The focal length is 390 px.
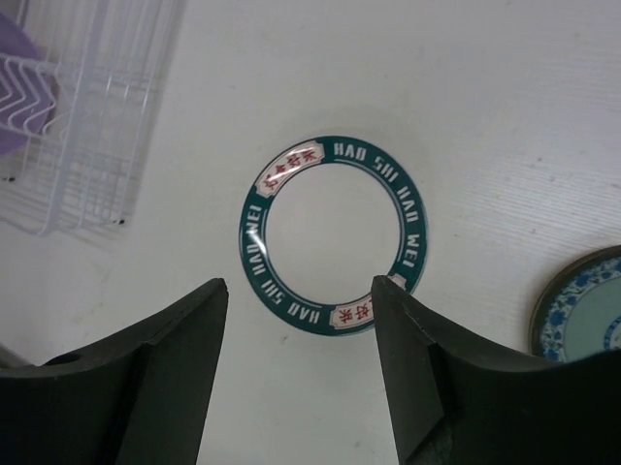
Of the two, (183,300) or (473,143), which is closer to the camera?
(183,300)

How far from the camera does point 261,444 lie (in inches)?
15.40

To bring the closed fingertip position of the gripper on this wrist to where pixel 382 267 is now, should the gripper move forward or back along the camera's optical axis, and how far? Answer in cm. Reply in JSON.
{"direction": "forward", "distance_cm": 18.8}

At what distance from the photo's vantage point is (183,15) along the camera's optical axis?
454 millimetres

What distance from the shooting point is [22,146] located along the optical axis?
55.2 centimetres

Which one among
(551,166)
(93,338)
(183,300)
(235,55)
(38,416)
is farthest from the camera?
(93,338)

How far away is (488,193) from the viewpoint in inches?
12.71

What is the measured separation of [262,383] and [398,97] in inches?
12.29

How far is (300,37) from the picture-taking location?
395mm

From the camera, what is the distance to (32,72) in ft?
1.64

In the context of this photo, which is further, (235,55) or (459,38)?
(235,55)

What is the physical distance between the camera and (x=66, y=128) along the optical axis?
52.2 cm

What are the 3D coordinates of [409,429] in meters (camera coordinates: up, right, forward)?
(-0.049, 0.024, 0.095)

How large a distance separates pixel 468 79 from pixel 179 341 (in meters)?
0.33

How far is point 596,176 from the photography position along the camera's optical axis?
0.967 ft

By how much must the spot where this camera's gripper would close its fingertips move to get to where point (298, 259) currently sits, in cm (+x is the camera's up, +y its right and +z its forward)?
(-0.4, -0.8, 21.9)

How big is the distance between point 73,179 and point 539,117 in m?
0.55

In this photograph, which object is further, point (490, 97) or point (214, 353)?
point (490, 97)

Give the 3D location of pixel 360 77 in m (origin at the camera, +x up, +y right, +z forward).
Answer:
(0.152, 0.046, 0.369)

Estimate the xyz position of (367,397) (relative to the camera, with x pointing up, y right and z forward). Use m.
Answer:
(-0.150, 0.051, 0.353)

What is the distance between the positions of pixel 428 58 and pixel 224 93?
0.22 metres

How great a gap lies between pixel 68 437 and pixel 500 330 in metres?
0.32

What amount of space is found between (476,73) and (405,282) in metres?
0.19

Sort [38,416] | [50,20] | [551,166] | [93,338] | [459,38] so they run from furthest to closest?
[50,20], [93,338], [459,38], [551,166], [38,416]

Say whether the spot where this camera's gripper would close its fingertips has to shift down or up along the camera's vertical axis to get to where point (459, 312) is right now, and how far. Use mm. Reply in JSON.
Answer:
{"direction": "down", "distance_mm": 47}

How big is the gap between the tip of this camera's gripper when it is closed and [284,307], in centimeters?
21.8

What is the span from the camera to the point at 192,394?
0.11 meters
